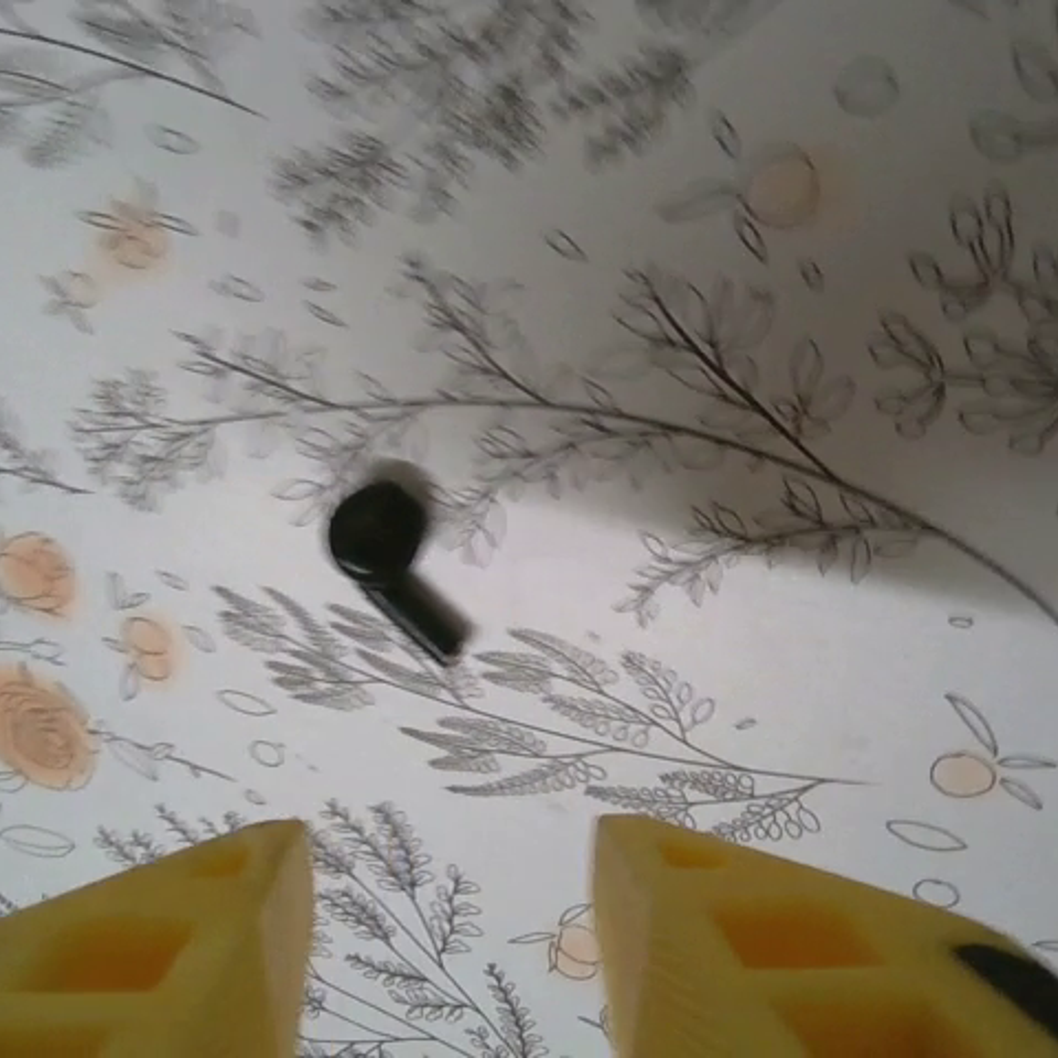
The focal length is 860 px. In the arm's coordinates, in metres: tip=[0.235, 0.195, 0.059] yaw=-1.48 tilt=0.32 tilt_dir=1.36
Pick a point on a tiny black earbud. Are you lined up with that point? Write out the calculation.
Tiny black earbud: pixel (395, 563)
Going straight down, the gripper lands at: (545, 643)
Error right in the picture ≈ -0.023 m
Error up in the picture ≈ 0.015 m
Picture right, in the arm's axes = (cos(yaw), sin(yaw)) = (cos(-1.48), sin(-1.48)) = (0.091, -0.996)
Picture up, in the arm's axes = (-sin(yaw), cos(yaw)) = (0.996, 0.091)
Move = error right · picture right + error up · picture up = -0.023 · (0.091, -0.996) + 0.015 · (0.996, 0.091) = (0.013, 0.024) m
Goal = tip + move = (0.235, 0.195) + (0.013, 0.024) = (0.248, 0.219) m
Length of the move = √(0.013² + 0.024²) = 0.027 m
Lined up (within 0.02 m)? 0.027 ≥ 0.02, so no
